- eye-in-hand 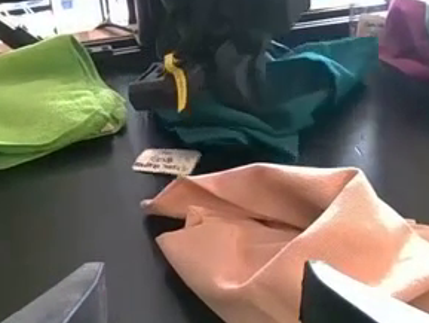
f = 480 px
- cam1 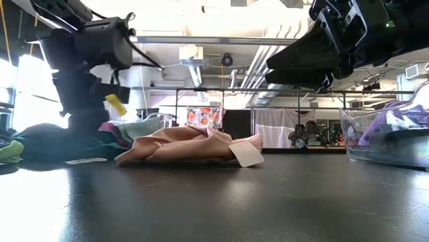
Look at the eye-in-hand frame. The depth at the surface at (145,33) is 56.5 cm.
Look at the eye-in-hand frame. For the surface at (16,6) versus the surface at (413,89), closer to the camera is the surface at (413,89).
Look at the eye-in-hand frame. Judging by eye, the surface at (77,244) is 30.3 cm from the camera.
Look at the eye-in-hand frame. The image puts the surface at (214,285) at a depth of 22.8 cm.
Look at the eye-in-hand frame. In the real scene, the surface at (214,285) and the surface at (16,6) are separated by 79.8 cm, point to point.
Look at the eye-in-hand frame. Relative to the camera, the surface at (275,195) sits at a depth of 27.3 cm.
